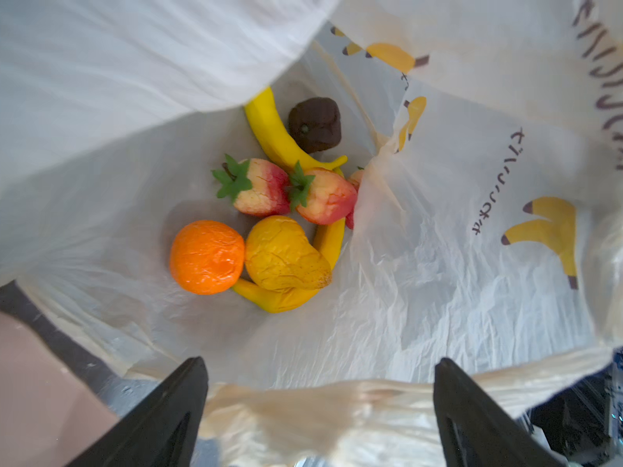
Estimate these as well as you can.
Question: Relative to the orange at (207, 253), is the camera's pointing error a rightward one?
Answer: Yes.

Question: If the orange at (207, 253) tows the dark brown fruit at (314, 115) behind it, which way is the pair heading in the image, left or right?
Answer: Left.

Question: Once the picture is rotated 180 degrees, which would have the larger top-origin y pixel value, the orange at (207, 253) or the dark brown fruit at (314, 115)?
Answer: The dark brown fruit.

